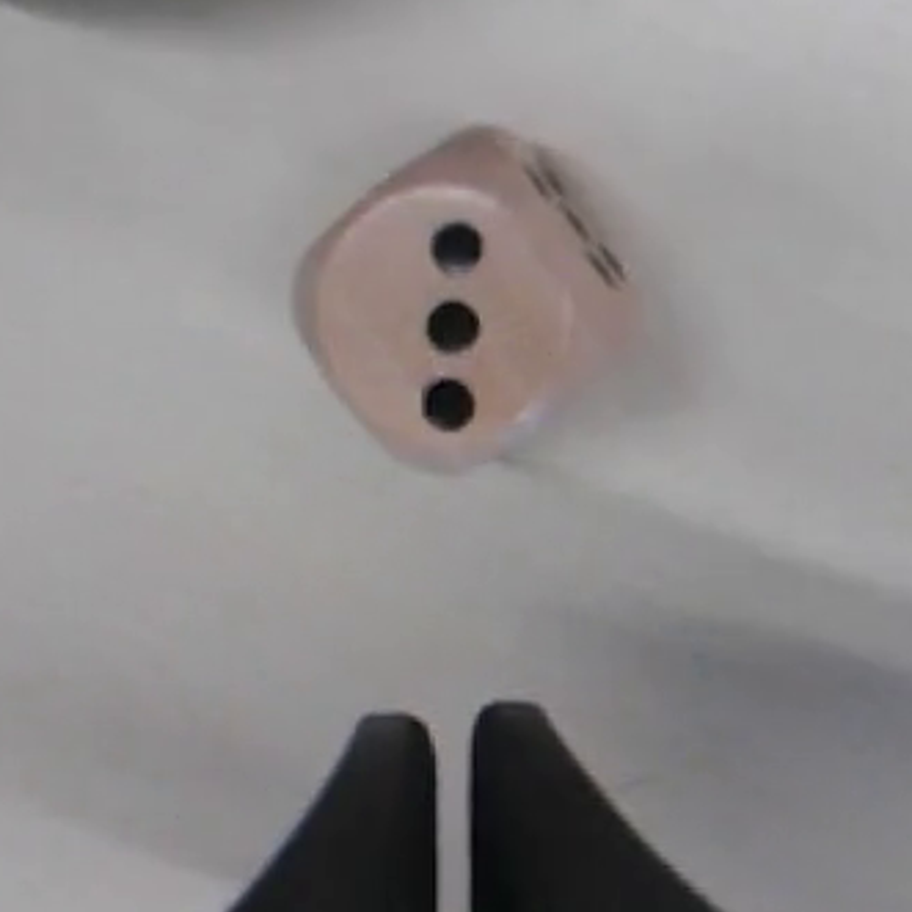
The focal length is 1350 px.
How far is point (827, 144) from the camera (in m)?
0.153
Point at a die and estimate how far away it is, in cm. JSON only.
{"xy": [461, 298], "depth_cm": 13.9}
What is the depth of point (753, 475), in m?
0.163
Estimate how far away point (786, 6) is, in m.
0.152
